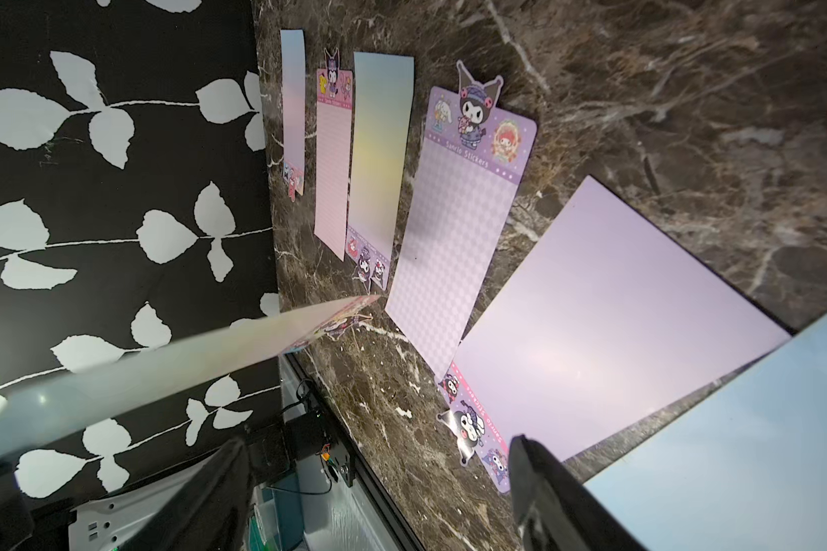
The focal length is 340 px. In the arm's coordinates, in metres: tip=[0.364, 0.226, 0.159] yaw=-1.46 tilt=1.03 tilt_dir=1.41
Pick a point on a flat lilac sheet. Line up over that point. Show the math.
Flat lilac sheet: pixel (579, 326)
Going straight down, the gripper lands at: (626, 332)
Offset right in the picture ≈ -0.022 m
Offset up in the picture ≈ -0.006 m
Picture right, in the arm's axes = (cos(yaw), sin(yaw)) = (cos(-1.46), sin(-1.46)) = (0.111, -0.994)
Picture up, in the arm's axes = (-sin(yaw), cos(yaw)) = (0.994, 0.111)
Move = offset right * picture right + offset up * picture up = -0.022 * (0.111, -0.994) + (-0.006) * (0.994, 0.111) = (-0.008, 0.021) m
Target = tip + move = (0.364, 0.226) + (-0.008, 0.021) = (0.356, 0.247) m
Length of the move = sqrt((-0.008)^2 + 0.021^2) = 0.022 m
Lined up to begin with (within 0.02 m)? 0.022 >= 0.02, so no
